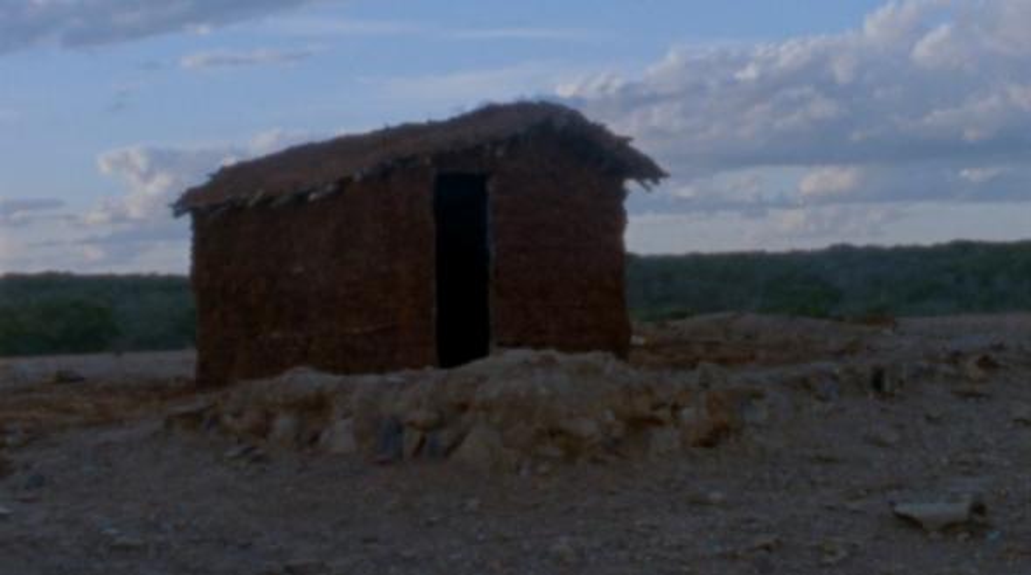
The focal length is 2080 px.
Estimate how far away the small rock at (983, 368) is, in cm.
1643.8
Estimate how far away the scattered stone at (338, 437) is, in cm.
1346.1
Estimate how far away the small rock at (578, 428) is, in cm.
1269.5
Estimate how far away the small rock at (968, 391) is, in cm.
1552.0
